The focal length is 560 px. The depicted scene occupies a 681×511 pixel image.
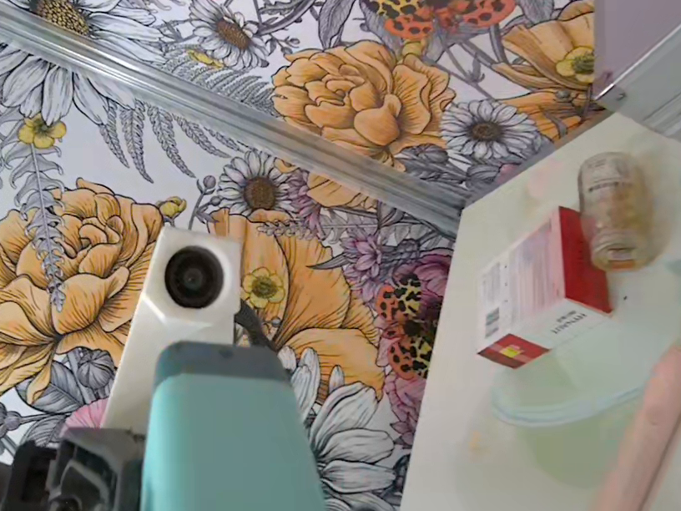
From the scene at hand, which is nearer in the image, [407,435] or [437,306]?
[407,435]

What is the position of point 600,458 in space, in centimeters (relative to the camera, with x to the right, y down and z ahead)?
(19.4, 14.5, 50.1)

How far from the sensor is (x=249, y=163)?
0.896m

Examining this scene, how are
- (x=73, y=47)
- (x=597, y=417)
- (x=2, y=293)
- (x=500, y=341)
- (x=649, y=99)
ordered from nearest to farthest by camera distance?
1. (x=649, y=99)
2. (x=597, y=417)
3. (x=500, y=341)
4. (x=2, y=293)
5. (x=73, y=47)

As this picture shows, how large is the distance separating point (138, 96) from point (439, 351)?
1.913ft

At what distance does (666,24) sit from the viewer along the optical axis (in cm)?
33.9

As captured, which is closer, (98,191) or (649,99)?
(649,99)

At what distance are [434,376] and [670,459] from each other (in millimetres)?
356

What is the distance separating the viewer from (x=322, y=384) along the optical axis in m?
0.849

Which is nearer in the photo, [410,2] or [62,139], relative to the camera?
[410,2]

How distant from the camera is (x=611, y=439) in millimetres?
500

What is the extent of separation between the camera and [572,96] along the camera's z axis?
0.705 meters

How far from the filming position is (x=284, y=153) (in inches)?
35.82

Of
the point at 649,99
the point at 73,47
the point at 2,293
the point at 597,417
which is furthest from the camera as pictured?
the point at 73,47

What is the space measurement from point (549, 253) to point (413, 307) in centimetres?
36.1

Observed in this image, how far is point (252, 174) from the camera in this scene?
0.893 metres

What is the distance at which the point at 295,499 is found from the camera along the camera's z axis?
0.089m

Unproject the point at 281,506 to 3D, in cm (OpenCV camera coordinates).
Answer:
(-1.0, 3.5, 8.8)

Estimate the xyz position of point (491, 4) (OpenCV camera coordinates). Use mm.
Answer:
(151, -246, 612)

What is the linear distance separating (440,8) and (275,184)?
0.375 metres

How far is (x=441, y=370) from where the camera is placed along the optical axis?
77.9cm

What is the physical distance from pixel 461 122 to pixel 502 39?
149mm

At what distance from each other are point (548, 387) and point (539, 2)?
352 millimetres
